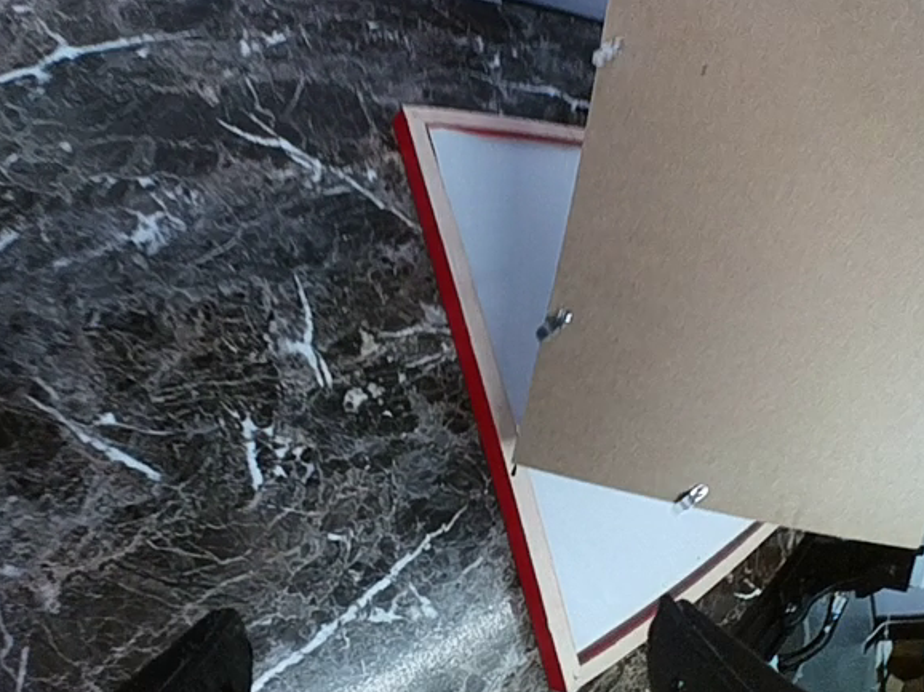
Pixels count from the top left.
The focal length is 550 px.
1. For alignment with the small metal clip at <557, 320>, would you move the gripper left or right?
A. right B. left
A
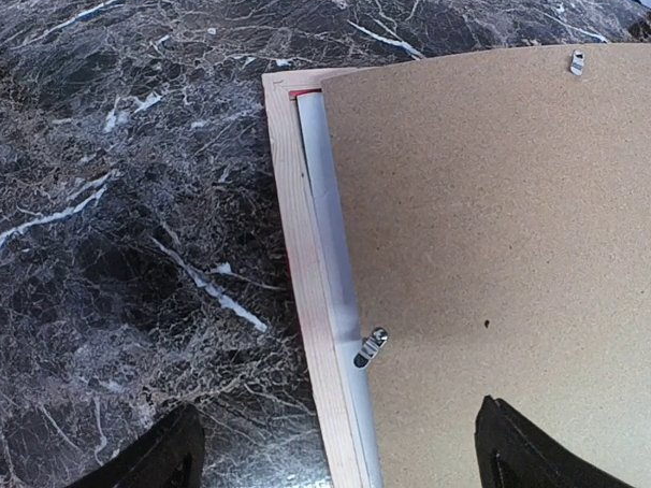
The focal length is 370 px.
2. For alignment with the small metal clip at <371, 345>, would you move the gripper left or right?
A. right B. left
A
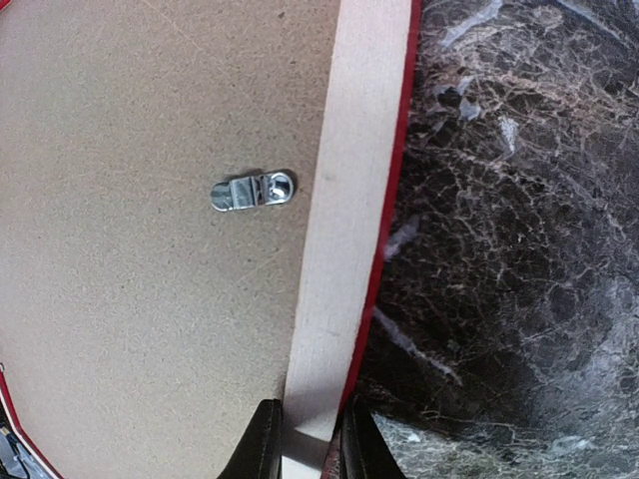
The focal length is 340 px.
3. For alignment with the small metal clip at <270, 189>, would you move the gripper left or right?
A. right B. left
B
